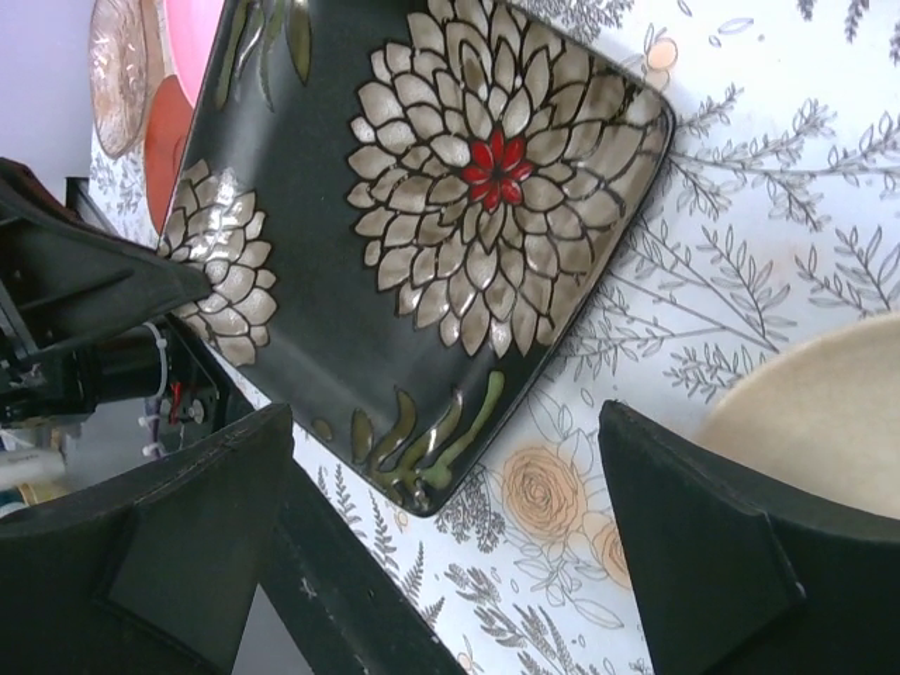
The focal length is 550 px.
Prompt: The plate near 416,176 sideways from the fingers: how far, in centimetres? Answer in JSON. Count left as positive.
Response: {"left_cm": 1.3}

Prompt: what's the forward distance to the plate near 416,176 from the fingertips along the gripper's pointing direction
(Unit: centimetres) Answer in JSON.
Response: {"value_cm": 11.6}

